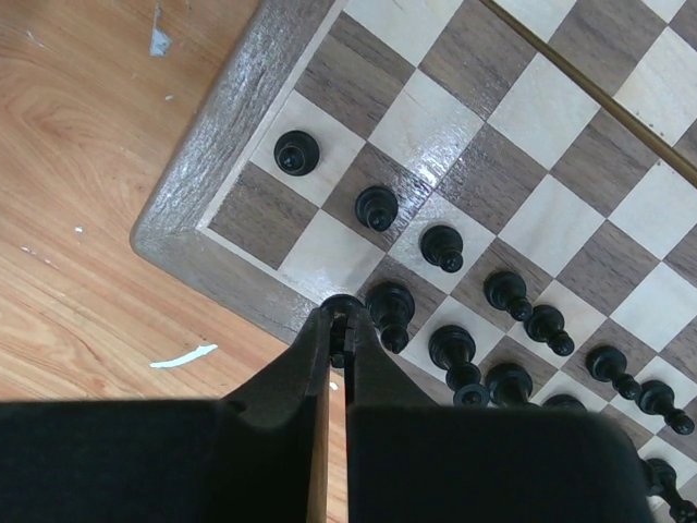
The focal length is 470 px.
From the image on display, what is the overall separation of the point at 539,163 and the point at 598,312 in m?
0.068

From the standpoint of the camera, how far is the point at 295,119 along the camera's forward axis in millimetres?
163

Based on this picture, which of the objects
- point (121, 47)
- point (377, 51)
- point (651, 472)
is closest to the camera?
point (377, 51)

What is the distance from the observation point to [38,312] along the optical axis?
0.216 m

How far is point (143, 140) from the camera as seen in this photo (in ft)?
0.630

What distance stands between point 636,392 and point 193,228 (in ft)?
0.588

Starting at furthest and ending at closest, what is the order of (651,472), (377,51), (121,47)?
(651,472) → (121,47) → (377,51)

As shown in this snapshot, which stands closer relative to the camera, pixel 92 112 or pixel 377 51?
pixel 377 51

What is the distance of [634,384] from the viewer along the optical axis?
17.6 cm

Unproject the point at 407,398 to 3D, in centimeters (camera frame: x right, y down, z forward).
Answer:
(1.0, 2.3, 7.8)

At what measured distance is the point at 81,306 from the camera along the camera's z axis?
0.215 metres

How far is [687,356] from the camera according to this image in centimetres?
19.6

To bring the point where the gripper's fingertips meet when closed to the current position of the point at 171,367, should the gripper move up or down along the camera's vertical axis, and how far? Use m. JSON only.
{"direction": "down", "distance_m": 0.032}

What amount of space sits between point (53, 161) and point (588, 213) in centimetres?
21.5

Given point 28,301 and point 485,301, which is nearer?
point 485,301

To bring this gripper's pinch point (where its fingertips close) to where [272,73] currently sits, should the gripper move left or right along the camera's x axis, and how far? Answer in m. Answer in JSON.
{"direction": "left", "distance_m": 0.024}

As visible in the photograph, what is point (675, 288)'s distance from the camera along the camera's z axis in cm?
18.5

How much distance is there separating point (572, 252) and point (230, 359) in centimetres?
15.8

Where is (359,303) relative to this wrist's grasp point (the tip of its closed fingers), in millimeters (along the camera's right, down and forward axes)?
(6, -3, 26)

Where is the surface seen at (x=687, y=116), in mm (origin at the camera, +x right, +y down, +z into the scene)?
(122, -52, 162)

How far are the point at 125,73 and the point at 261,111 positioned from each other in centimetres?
6.5

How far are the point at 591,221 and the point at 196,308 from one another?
0.561 feet

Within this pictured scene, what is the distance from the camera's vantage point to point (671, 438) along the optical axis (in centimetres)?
21.0

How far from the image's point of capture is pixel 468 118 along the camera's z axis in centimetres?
16.3

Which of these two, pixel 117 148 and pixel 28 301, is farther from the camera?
pixel 28 301

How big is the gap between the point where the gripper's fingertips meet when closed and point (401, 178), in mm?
57

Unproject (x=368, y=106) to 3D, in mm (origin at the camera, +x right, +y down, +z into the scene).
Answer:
(7, -54, 162)
